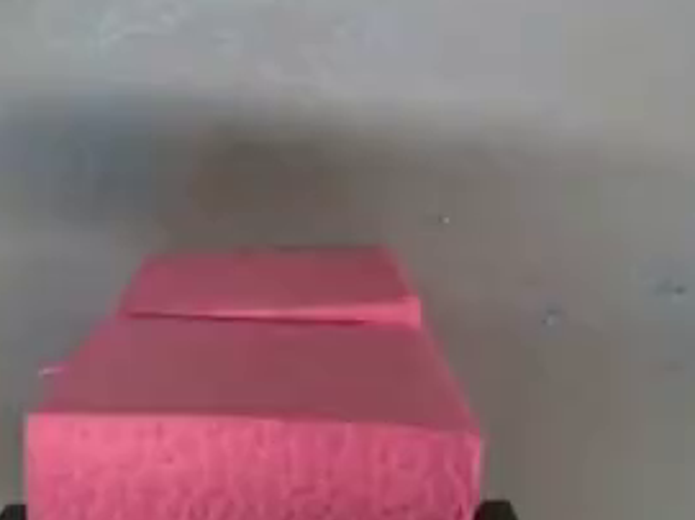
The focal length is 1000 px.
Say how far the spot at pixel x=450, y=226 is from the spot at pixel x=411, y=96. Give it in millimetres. 35 mm
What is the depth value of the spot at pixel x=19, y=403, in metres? 0.254 m
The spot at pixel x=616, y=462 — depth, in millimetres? 270 mm
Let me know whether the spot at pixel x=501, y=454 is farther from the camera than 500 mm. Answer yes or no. No
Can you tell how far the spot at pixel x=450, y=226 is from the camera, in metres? 0.254 m
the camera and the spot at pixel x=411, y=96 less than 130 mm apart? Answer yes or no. No
